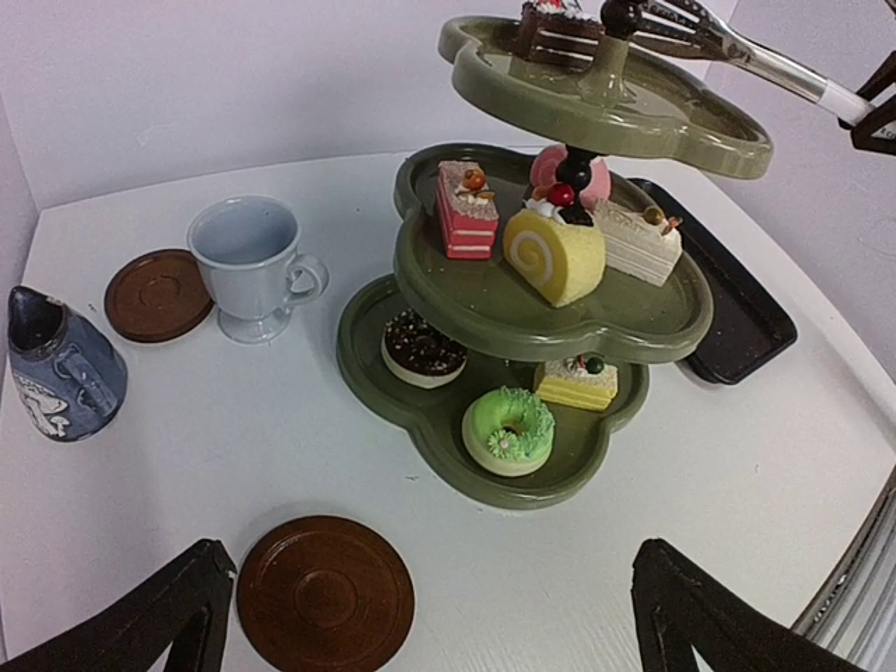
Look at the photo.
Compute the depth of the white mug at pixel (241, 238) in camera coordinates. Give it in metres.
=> About 0.358 m from the camera.
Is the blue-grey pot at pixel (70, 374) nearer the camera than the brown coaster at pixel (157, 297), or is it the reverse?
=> The blue-grey pot.
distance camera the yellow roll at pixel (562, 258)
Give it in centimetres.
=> The camera is 25.0 cm from the yellow roll at pixel (562, 258).
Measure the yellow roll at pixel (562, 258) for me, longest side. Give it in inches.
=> 2.4 in end to end.
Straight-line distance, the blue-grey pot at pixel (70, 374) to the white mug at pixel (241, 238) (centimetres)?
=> My estimate is 17.1 cm.
